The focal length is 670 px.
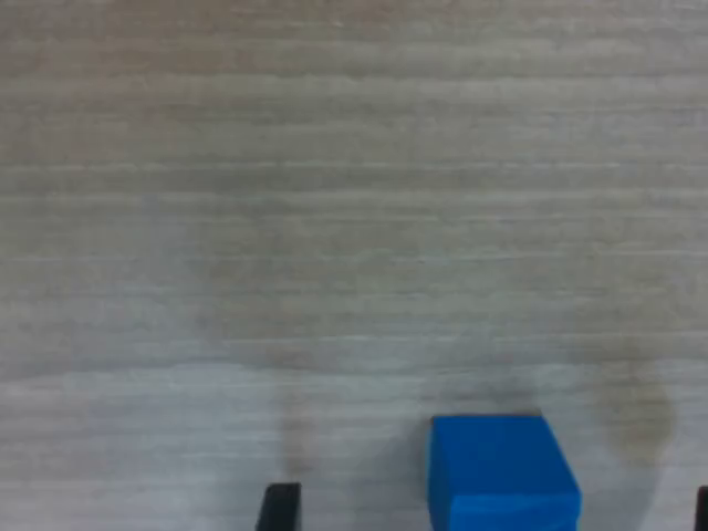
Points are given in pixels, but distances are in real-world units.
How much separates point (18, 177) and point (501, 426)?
4.30 inches

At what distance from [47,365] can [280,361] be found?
4.9 centimetres

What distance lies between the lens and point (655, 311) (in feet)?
0.466

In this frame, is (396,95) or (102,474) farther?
(102,474)

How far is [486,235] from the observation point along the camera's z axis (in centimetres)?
13.4

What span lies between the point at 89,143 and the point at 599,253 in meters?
0.100

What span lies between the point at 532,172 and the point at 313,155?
42mm

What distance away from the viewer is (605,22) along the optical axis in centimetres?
11.9

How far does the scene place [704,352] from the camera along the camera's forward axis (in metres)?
0.146

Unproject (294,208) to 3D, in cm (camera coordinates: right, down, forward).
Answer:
(-1.1, -1.1, 13.1)

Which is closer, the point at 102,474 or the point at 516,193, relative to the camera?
the point at 516,193

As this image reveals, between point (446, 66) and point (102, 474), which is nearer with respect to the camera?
point (446, 66)

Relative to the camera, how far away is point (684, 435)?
6.10 inches

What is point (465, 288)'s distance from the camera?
13.9 cm

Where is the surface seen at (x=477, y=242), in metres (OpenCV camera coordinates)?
(0.025, -0.005, 0.135)

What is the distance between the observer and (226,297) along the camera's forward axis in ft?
0.453

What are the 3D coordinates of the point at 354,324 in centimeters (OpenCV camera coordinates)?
(0.0, 1.2, 14.1)

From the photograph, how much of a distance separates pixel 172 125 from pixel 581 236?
0.267 ft

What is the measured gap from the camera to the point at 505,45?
0.120m

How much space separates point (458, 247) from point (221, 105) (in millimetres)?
53

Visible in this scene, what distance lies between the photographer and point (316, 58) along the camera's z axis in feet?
0.394
